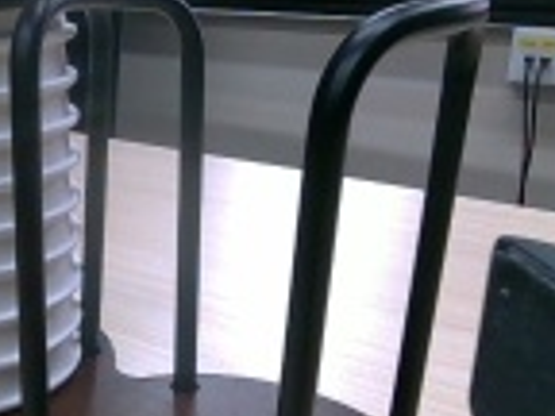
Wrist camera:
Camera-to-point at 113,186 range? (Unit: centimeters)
About 50.3 centimetres.
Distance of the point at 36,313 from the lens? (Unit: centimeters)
About 18.3 centimetres.
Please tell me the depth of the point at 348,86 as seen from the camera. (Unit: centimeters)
About 13.6 centimetres.
